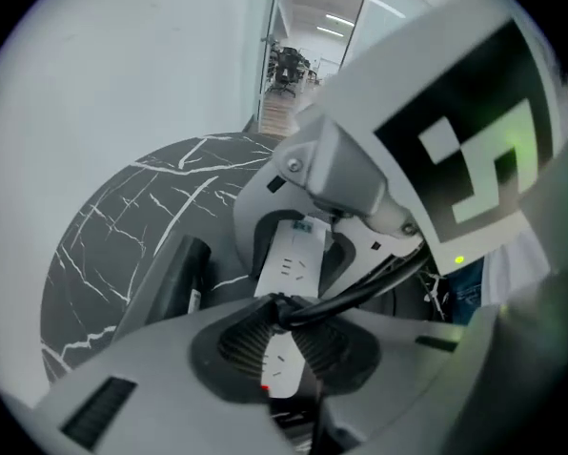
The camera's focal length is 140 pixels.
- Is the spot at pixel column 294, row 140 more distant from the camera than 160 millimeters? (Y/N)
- N.
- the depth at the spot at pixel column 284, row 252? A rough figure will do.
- 133 millimeters.
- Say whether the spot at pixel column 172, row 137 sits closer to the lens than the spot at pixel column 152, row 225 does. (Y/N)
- N.
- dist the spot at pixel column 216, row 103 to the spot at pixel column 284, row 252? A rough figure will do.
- 1009 millimeters.
